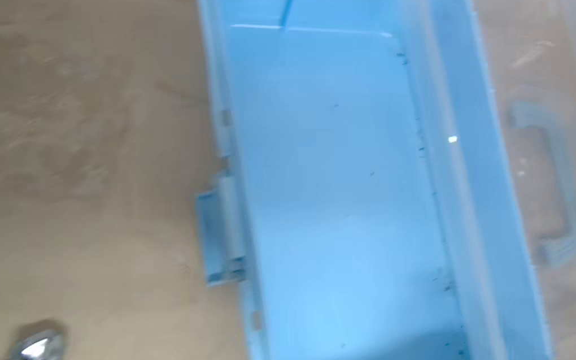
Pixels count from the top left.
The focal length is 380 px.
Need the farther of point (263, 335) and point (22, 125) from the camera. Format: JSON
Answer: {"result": "point (22, 125)"}
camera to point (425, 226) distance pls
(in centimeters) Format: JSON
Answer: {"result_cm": 25.8}
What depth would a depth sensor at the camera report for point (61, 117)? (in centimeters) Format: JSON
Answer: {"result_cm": 23.6}
